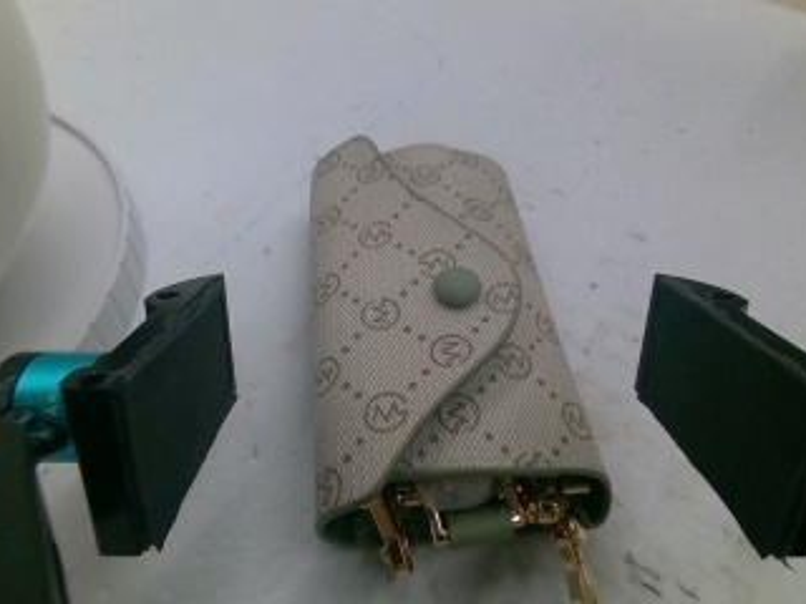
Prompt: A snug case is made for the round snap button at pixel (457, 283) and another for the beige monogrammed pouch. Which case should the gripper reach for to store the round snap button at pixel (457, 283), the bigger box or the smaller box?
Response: the smaller box

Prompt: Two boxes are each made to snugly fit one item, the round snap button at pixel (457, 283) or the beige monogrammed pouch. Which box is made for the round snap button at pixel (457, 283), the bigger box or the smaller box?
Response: the smaller box

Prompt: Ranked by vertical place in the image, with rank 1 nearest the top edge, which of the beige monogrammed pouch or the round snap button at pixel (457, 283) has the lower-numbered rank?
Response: the round snap button

